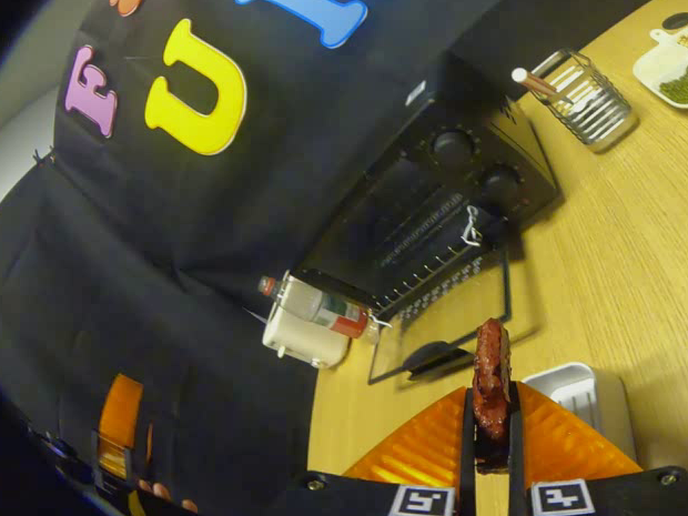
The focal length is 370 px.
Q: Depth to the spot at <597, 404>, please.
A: 147 mm
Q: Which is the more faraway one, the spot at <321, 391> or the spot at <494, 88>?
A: the spot at <321, 391>
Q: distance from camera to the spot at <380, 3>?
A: 469 mm
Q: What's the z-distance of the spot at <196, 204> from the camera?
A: 940 mm
